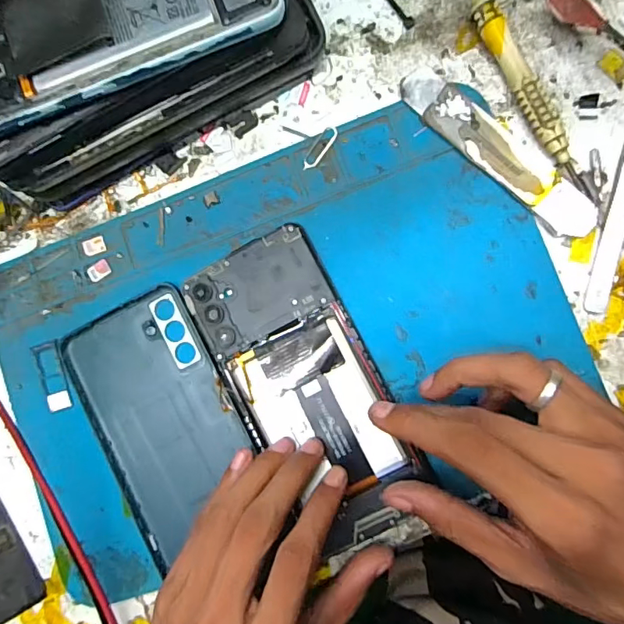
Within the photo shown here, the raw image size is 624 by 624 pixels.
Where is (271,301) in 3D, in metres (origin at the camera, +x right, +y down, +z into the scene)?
(-0.021, -0.005, 0.254)

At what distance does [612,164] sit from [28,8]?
27.0 cm

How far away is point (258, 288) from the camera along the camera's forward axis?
10.05 inches

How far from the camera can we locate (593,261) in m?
0.241

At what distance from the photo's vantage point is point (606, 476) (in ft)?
0.569

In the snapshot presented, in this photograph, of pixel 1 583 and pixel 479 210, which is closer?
pixel 479 210

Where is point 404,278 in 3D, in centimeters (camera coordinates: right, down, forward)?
(4.7, -1.7, 25.3)

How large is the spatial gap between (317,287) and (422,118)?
0.331ft

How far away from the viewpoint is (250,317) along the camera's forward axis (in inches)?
10.07

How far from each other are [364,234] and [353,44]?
0.334ft

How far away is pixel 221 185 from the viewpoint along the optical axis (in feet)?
0.878

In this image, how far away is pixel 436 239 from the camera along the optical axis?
252mm

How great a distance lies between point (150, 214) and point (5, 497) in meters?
0.183

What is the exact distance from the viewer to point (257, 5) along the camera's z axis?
0.195 meters

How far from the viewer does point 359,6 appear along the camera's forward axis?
0.262 m

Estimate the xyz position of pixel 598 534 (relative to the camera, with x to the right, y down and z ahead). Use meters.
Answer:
(0.095, 0.074, 0.164)

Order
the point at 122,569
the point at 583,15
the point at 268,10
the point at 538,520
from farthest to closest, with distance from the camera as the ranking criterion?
the point at 122,569 → the point at 583,15 → the point at 268,10 → the point at 538,520

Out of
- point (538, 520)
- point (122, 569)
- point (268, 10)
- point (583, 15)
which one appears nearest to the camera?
point (538, 520)

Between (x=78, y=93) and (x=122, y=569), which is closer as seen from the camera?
(x=78, y=93)

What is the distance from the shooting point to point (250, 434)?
25.4 centimetres

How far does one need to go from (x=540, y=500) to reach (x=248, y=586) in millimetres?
117

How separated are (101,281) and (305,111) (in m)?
0.146

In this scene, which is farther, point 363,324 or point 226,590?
point 363,324
